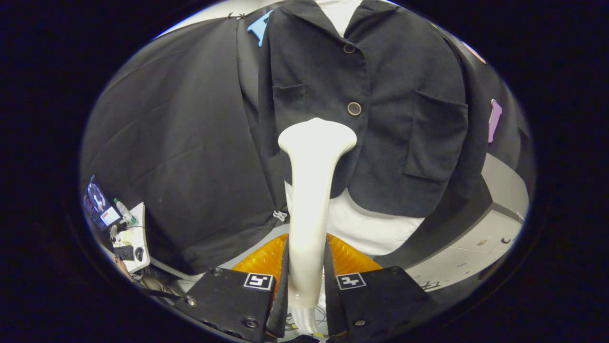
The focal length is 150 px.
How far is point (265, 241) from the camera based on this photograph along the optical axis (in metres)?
1.23

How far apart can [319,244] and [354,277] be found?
0.05 meters

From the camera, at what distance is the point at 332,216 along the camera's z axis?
300 mm

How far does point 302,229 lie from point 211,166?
904mm

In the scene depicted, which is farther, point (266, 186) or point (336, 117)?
point (266, 186)

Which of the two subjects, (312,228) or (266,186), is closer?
(312,228)

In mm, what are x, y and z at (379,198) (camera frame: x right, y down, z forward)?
(114, 45, 224)

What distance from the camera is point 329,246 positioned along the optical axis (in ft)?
0.36

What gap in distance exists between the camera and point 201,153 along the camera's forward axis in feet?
2.34

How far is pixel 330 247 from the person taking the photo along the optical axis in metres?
0.11

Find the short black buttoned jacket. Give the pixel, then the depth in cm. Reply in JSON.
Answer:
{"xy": [380, 119], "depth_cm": 18.1}

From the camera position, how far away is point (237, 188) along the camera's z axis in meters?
1.01

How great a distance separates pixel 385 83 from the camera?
0.15 m

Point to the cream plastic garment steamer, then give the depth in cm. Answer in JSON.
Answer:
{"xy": [311, 190], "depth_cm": 12.8}

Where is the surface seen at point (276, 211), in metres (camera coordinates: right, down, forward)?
(-0.317, 0.421, 1.427)

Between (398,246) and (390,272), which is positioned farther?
(398,246)

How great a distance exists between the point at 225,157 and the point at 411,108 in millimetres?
948

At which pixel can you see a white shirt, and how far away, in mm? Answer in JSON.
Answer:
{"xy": [366, 228], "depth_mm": 268}

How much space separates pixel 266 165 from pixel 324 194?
105.2cm

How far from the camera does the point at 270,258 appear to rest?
0.299 feet
